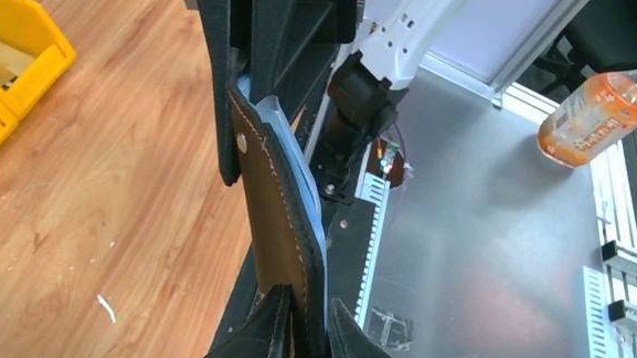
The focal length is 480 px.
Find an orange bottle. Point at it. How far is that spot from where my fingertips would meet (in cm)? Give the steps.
Where the fingertips would meet: at (309, 303), depth ≈ 14.9 cm
Orange bottle: at (604, 111), depth ≈ 73.0 cm
Forward = object depth − fingertip depth = 73.0 − 14.9 = 58.1 cm
Right of the fingertips ≈ 45.3 cm
Down from the fingertips ≈ -22.3 cm
Distance = √(forward² + right² + down²) = √(58.1² + 45.3² + (-22.3)²) = 77.0 cm
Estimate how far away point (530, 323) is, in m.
0.647
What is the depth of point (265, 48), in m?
0.156
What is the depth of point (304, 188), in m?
0.121
